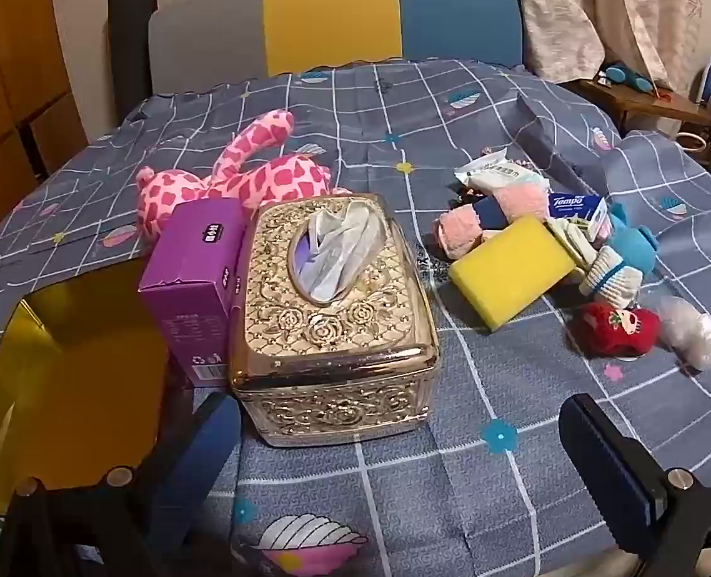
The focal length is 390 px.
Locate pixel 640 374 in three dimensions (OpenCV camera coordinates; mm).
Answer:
(248, 79, 264)

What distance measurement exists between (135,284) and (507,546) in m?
0.422

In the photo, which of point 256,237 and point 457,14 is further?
point 457,14

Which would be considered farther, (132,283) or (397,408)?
(132,283)

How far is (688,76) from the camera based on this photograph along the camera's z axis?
98.5 centimetres

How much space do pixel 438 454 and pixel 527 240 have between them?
19.8 cm

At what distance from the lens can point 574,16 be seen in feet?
2.636

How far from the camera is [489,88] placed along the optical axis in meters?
0.658

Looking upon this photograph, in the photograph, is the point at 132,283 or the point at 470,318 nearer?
the point at 470,318

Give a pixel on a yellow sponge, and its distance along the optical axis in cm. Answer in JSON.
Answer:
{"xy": [505, 270], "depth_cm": 30.9}

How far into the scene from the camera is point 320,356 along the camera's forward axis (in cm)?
19.5

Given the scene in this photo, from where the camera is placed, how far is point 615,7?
0.740 m

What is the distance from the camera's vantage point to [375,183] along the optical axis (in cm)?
50.0

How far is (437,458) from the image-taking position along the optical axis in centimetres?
24.3

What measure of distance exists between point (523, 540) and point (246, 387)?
0.203 metres

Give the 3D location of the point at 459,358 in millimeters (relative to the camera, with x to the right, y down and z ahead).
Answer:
(84, 58, 302)

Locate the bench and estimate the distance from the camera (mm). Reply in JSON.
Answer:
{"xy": [527, 469], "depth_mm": 228}

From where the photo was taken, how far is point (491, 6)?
2.701 ft

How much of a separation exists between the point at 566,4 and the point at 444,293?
1093 millimetres

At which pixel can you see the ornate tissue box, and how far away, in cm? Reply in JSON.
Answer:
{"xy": [333, 306], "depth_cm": 21.4}
